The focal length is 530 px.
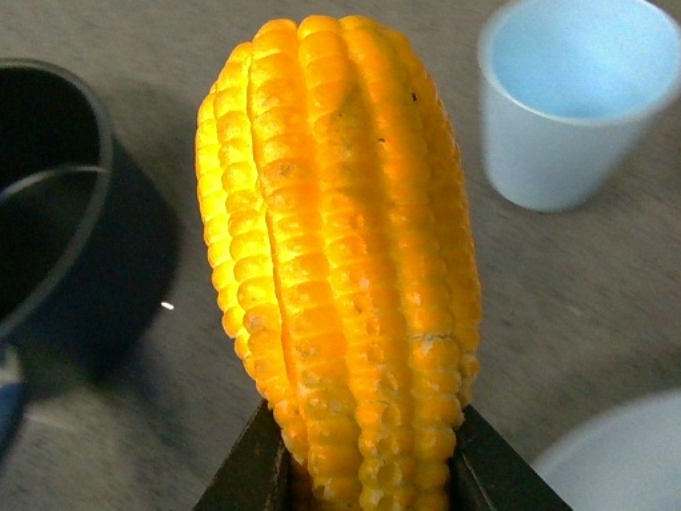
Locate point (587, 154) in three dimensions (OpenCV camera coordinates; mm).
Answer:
(102, -42, 225)

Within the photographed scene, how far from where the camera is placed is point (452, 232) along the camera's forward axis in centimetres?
8.2

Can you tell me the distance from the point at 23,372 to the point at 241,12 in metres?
0.300

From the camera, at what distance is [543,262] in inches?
10.70

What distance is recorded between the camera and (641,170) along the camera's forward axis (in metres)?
0.290

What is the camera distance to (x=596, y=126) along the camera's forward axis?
0.206m

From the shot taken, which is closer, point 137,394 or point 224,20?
point 137,394

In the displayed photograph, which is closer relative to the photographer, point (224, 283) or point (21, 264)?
point (224, 283)

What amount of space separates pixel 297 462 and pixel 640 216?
0.860 feet

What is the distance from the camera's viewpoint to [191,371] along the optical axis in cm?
27.0

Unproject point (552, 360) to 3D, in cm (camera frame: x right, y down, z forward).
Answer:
(9.7, 4.8, 24.6)

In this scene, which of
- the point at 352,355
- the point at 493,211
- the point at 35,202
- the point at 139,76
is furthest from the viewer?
the point at 139,76

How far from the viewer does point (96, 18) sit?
42.1 centimetres

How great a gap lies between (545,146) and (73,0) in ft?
1.350

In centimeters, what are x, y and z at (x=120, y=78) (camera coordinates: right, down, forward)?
(-16.1, -13.0, 38.2)

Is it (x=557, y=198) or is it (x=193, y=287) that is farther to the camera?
(x=193, y=287)

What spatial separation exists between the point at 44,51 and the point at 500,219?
37.0 cm

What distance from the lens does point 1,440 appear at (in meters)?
0.187

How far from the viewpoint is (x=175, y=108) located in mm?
358

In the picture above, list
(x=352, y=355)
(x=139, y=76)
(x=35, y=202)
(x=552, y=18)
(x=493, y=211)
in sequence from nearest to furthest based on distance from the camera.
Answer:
1. (x=352, y=355)
2. (x=552, y=18)
3. (x=493, y=211)
4. (x=35, y=202)
5. (x=139, y=76)

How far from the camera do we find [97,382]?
0.896 feet

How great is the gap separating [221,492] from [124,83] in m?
0.376
